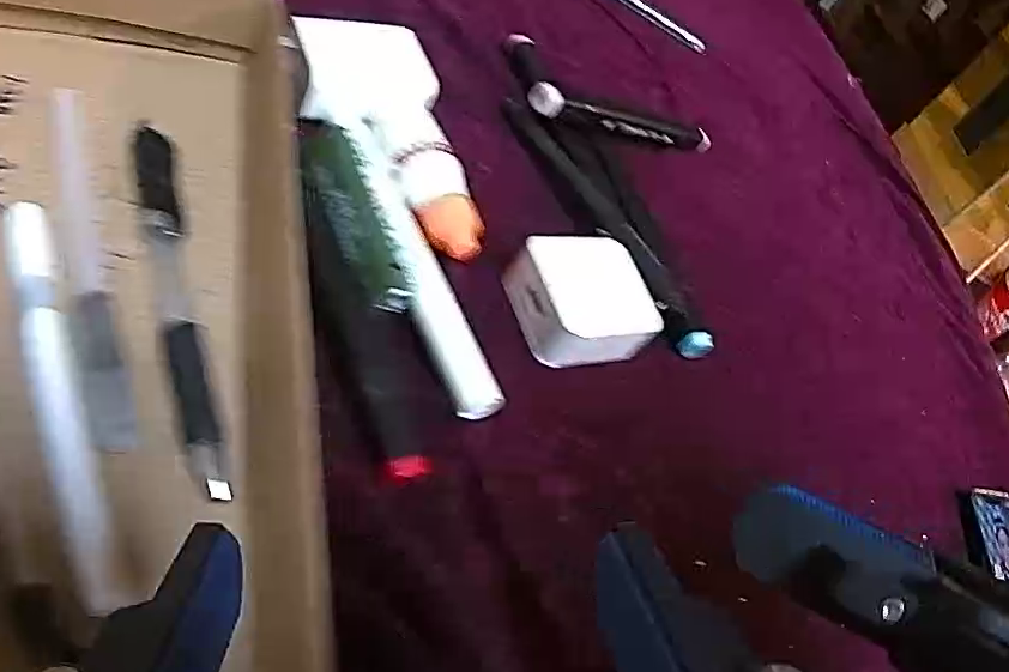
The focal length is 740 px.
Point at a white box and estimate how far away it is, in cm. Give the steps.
Position in the image: (580, 301)
Edges: (551, 236), (609, 360)
Apparent size = sqrt((609 - 551)**2 + (360 - 236)**2) = 137 px
Physical size ~ 5.4 cm
Depth = focal length * physical size / apparent size = 740 * 5.4 / 137 = 29.2 cm
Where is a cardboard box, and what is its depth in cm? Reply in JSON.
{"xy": [161, 68], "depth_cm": 27.7}
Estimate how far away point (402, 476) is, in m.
0.23
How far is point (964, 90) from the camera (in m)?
1.86
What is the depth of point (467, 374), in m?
0.24
